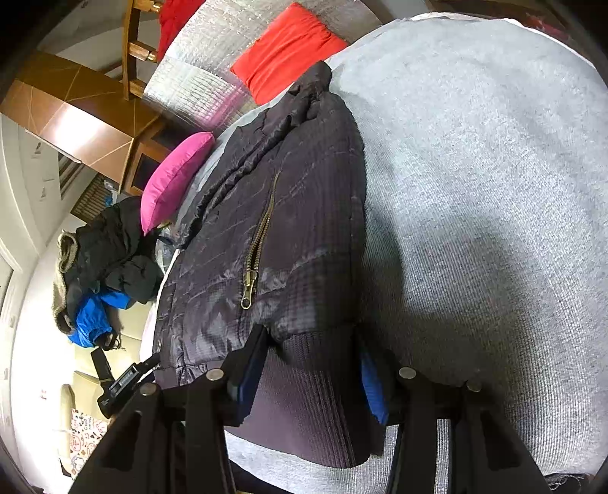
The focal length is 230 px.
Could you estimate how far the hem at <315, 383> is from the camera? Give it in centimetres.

~10.0 cm.

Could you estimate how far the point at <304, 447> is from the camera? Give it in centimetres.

~10.2 cm.

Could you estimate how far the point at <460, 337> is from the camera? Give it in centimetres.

~8.1 cm.

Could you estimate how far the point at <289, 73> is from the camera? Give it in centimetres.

~55.9 cm.

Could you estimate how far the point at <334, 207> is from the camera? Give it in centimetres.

~13.2 cm.

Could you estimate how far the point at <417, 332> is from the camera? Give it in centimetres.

~9.7 cm.

